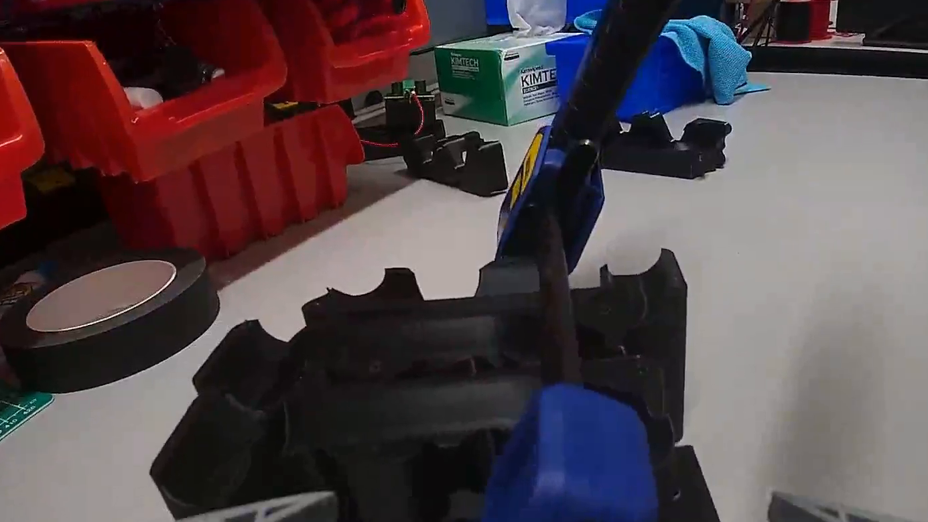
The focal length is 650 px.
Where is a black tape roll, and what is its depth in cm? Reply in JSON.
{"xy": [107, 322], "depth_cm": 28.8}
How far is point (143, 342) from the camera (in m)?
0.293
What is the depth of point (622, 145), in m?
0.491
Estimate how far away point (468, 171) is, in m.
0.469
